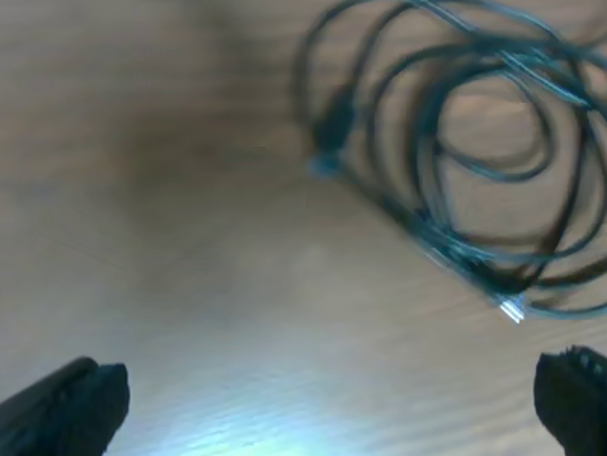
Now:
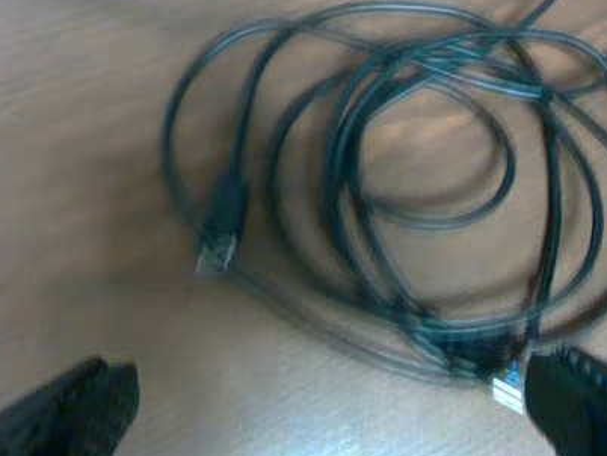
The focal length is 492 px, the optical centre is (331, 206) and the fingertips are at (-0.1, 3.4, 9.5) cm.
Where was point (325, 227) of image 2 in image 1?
[406, 159]
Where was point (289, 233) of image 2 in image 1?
[378, 156]
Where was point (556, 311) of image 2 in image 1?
[556, 268]
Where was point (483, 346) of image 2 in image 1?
[500, 275]
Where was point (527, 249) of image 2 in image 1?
[546, 217]
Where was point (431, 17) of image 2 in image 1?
[520, 22]
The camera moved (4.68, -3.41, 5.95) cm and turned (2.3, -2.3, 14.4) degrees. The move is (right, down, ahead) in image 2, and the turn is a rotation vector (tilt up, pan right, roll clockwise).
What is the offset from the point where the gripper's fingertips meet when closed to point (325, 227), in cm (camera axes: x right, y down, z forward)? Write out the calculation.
Same point in image 1: (406, 159)
Lens distortion: small
Corrected for the turn = (406, 159) rotated by (-2.3, 2.3, -14.4) degrees = (414, 159)
Shift in x = 414 - 325 = 89 px
Pixels from centre = 414 - 331 = 83 px
Depth = (focal length × move right - pixels from centre × move ahead) / shift = (492 × 4.68 - 83 × 5.95) / 89 = (2302.56 - 493.85) / 89 = 1808.71 / 89 = 20.3 cm
Right of the camera = (x - centre x) × depth / focal length = (325 - 331) × 20.3 / 492 = -0.2 cm
Down from the camera = (y - centre y) × depth / focal length = (227 - 206) × 20.3 / 492 = 0.9 cm
Offset = (right, down, depth) - fingertips = (-0.2, 0.9, 20.3) - (-0.1, 3.4, 9.5) = (-0.1, -2.5, 10.8) cm
Between the fingers? no
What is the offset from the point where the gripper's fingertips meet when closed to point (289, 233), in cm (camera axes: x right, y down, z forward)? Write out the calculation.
Same point in image 1: (378, 156)
Lens distortion: small
Corrected for the turn = (378, 156) rotated by (-2.3, 2.3, -14.4) degrees = (386, 163)
Shift in x = 386 - 289 = 97 px
Pixels from centre = 386 - 331 = 55 px
Depth = (focal length × move right - pixels from centre × move ahead) / shift = (492 × 4.68 - 55 × 5.95) / 97 = (2302.56 - 327.25) / 97 = 1975.31 / 97 = 20.4 cm
Right of the camera = (x - centre x) × depth / focal length = (289 - 331) × 20.4 / 492 = -1.7 cm
Down from the camera = (y - centre y) × depth / focal length = (233 - 206) × 20.4 / 492 = 1.1 cm
Offset = (right, down, depth) - fingertips = (-1.7, 1.1, 20.4) - (-0.1, 3.4, 9.5) = (-1.6, -2.3, 10.9) cm
Between the fingers? no
